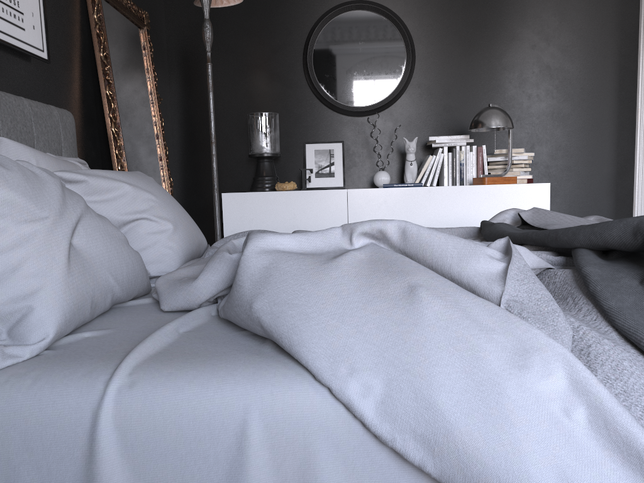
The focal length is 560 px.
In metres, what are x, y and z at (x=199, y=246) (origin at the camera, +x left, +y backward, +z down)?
(0.49, -2.22, -0.03)

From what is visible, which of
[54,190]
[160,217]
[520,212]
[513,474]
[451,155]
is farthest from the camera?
[451,155]

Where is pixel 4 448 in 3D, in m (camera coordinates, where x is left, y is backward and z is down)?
(0.55, -0.97, 0.34)

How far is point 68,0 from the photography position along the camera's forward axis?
2935mm

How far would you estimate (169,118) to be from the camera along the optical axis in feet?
15.3

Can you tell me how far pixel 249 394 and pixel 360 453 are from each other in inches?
8.5

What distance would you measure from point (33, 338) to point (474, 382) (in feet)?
2.78

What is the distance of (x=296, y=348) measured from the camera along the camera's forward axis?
100cm

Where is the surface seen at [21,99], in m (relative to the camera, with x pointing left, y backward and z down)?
(1.19, -2.21, -0.61)

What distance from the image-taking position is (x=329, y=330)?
101 cm

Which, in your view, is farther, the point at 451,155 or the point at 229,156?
the point at 229,156

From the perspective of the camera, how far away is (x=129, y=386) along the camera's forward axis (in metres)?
0.98

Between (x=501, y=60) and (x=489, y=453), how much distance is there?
435 centimetres

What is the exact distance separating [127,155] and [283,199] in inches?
45.6

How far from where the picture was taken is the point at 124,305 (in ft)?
5.16

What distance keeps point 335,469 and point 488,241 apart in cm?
118

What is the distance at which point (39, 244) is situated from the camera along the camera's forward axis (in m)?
1.20

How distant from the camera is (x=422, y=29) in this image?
4567 mm

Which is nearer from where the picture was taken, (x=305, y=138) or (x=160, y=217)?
(x=160, y=217)

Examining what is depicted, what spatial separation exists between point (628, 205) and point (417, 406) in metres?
4.53

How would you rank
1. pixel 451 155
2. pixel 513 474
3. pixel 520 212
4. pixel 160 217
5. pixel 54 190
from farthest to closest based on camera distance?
1. pixel 451 155
2. pixel 520 212
3. pixel 160 217
4. pixel 54 190
5. pixel 513 474

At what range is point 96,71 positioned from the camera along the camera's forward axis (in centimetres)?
325

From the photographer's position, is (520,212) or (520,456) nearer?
(520,456)
